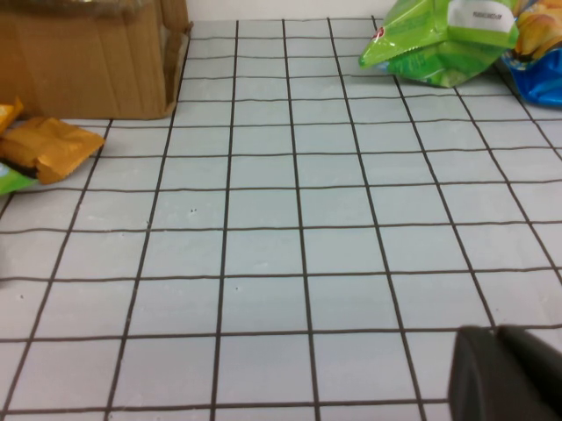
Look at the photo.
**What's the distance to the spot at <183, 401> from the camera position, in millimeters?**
265

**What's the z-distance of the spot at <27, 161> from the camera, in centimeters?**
36.5

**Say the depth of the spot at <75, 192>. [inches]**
14.6

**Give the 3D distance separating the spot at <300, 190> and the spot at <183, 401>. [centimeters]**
17.0

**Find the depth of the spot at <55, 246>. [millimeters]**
334

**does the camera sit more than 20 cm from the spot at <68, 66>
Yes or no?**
Yes.

